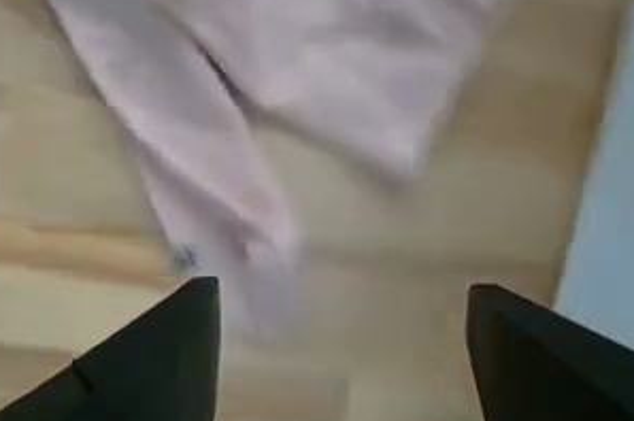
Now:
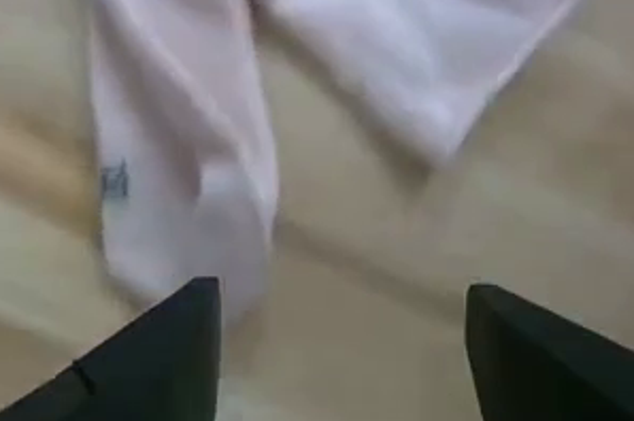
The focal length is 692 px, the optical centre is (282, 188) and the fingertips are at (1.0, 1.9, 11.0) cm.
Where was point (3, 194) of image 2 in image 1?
[114, 282]
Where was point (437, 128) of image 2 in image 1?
[398, 156]
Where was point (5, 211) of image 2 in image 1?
[124, 295]
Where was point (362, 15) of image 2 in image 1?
[325, 87]
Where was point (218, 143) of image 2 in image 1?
[246, 217]
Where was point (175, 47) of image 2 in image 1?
[200, 161]
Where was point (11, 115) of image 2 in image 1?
[102, 229]
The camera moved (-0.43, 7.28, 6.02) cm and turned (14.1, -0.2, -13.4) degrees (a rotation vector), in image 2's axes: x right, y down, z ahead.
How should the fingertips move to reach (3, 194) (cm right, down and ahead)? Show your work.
Same point in image 1: (114, 282)
Lens distortion: small
Corrected for the turn = (114, 282) rotated by (-14.1, 0.2, 13.4) degrees = (68, 418)
Shift in y = 418 - 194 = 224 px
Pixels from centre = 418 - 188 = 230 px
Depth = (focal length · move down - pixels from centre · move ahead) / shift = (692 · 7.28 - 230 · 6.02) / 224 = (5037.76 - 1384.6) / 224 = 3653.16 / 224 = 16.3 cm
Right of the camera = (x - centre x) · depth / focal length = (3 - 282) · 16.3 / 692 = -6.6 cm
Down from the camera = (y - centre y) · depth / focal length = (194 - 188) · 16.3 / 692 = 0.1 cm
From the fingertips = (right, down, depth) - fingertips = (-6.6, 0.1, 16.3) - (1.0, 1.9, 11.0) = (-7.6, -1.8, 5.3) cm
Between the fingers? no
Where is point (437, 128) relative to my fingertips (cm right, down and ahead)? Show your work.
Same point in image 1: (398, 156)
Lens distortion: small
Corrected for the turn = (398, 156) rotated by (-14.1, 0.2, 13.4) degrees = (387, 356)
Shift in y = 356 - 128 = 228 px
Pixels from centre = 356 - 188 = 168 px
Depth = (focal length · move down - pixels from centre · move ahead) / shift = (692 · 7.28 - 168 · 6.02) / 228 = (5037.76 - 1011.36) / 228 = 4026.4 / 228 = 17.7 cm
Right of the camera = (x - centre x) · depth / focal length = (437 - 282) · 17.7 / 692 = 4.0 cm
Down from the camera = (y - centre y) · depth / focal length = (128 - 188) · 17.7 / 692 = -1.5 cm
From the fingertips = (right, down, depth) - fingertips = (4.0, -1.5, 17.7) - (1.0, 1.9, 11.0) = (3.0, -3.4, 6.7) cm
Between the fingers? no
